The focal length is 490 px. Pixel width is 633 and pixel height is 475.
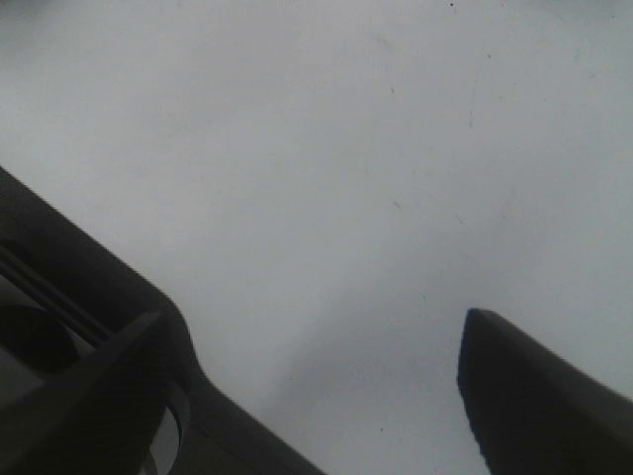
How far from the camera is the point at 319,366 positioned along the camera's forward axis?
310 mm

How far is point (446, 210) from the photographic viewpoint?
33.6 centimetres

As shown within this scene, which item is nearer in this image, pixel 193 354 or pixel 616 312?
pixel 193 354

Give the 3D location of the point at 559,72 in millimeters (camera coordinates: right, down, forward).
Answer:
(177, -106, 363)

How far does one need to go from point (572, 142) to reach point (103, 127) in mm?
320

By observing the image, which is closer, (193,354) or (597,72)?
(193,354)

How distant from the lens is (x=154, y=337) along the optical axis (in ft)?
0.344

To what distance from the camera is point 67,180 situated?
1.015 feet

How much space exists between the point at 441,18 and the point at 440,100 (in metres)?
0.062

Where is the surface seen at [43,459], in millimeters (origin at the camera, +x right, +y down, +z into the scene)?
(-35, 31, 64)

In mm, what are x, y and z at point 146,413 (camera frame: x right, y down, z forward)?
(-35, 40, 102)

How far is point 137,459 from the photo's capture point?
98 mm

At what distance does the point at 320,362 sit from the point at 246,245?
8.7cm

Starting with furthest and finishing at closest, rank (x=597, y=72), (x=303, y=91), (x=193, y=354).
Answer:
(x=597, y=72) > (x=303, y=91) > (x=193, y=354)

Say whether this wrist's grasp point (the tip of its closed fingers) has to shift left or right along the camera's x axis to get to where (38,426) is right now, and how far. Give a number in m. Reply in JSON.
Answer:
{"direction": "left", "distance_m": 0.040}

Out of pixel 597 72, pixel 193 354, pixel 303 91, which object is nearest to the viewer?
pixel 193 354

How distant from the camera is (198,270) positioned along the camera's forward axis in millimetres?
311

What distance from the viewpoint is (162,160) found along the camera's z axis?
31.8 cm

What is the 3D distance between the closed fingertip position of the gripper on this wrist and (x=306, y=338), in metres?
0.196

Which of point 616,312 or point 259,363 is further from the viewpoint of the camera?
point 616,312

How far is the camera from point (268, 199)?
32.3cm

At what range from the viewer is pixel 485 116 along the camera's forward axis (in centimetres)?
35.0

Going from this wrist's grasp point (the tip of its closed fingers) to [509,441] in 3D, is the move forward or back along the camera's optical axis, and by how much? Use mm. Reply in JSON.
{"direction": "back", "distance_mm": 23}

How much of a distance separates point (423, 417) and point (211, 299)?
15.3 centimetres

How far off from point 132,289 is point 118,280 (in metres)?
0.010

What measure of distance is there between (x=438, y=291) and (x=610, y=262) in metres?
0.126

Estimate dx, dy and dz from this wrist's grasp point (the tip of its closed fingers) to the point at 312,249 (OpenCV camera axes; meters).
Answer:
(-0.003, -0.011, 0.201)
